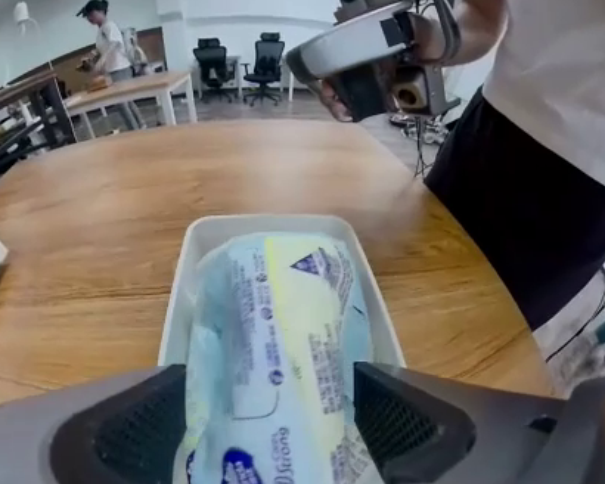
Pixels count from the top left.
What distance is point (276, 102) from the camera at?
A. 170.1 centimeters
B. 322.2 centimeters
B
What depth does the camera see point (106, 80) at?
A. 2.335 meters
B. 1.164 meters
B
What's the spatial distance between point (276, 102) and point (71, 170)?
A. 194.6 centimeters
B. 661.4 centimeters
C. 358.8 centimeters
C
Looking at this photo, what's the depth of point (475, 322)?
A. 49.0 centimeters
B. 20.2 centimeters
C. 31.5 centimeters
B
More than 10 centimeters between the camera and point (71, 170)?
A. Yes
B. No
A
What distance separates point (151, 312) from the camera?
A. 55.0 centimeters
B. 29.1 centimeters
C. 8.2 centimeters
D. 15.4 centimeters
D
